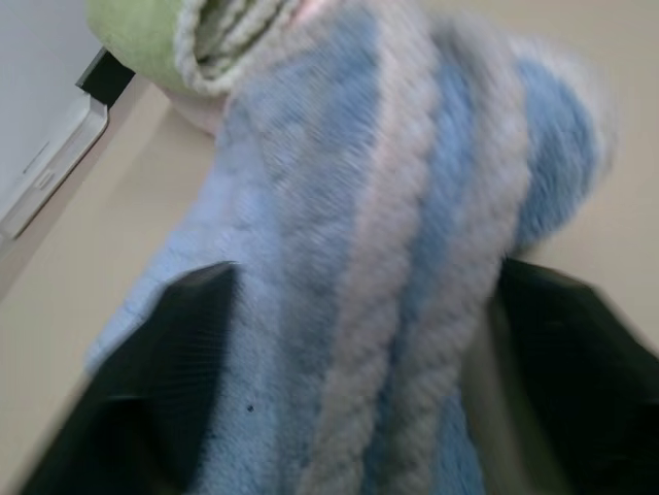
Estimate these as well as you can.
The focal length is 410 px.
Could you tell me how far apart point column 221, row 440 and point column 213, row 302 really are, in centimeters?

Roughly 2.7 centimeters in a straight line.

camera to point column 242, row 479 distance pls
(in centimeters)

Somewhere near 7.6 centimeters.

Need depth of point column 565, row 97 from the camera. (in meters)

I'd say 0.075 meters.

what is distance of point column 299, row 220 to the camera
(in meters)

Depth: 0.078 meters.

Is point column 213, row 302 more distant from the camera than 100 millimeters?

No

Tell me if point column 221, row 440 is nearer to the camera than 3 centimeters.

No

